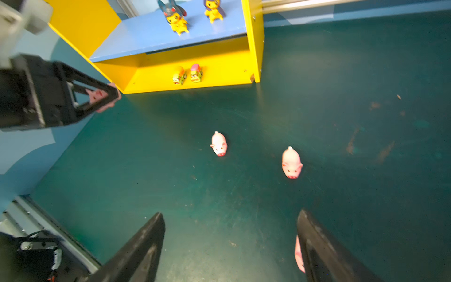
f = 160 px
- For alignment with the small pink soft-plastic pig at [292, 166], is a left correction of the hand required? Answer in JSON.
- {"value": false}
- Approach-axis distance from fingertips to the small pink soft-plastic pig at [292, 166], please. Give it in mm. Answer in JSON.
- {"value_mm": 167}
